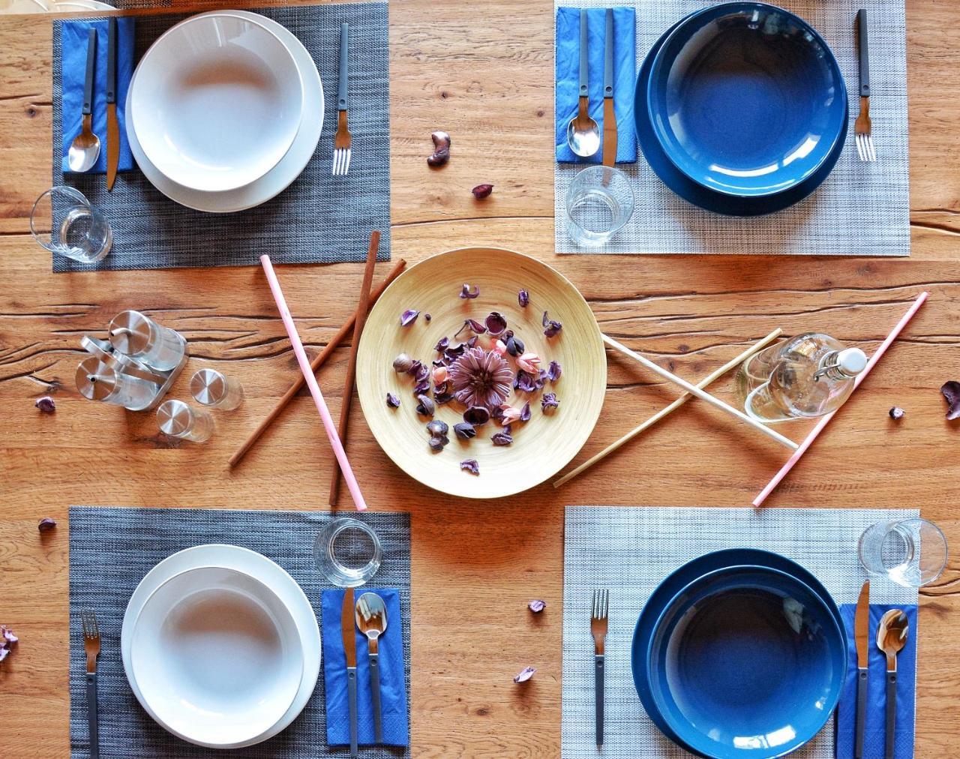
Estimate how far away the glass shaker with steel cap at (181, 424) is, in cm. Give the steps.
Edges: (156, 411), (212, 432)
Real span parallel to the image plane ≈ 10.1 cm
Span in the image = √((212 - 156)² + (432 - 411)²) = 60 px
Focal length ≈ 730 px
Depth = focal length · real span / span in the image = 730 · 10.1 / 60 = 122.9 cm
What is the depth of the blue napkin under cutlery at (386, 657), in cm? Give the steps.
Edges: (360, 589), (368, 746)
Real span parallel to the image plane ≈ 26.7 cm
Span in the image = √((368 - 360)² + (746 - 589)²) = 157 px
Depth = focal length · real span / span in the image = 730 · 26.7 / 157 = 124.1 cm
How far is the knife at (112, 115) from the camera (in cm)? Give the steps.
Edges: (113, 18), (113, 187)
Real span parallel to the image plane ≈ 29.6 cm
Span in the image = 187 - 18 = 169 px
Depth = focal length · real span / span in the image = 730 · 29.6 / 169 = 127.9 cm
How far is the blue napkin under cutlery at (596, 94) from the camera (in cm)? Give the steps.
Edges: (597, 6), (597, 163)
Real span parallel to the image plane ≈ 27.1 cm
Span in the image = 163 - 6 = 157 px
Depth = focal length · real span / span in the image = 730 · 27.1 / 157 = 126.0 cm
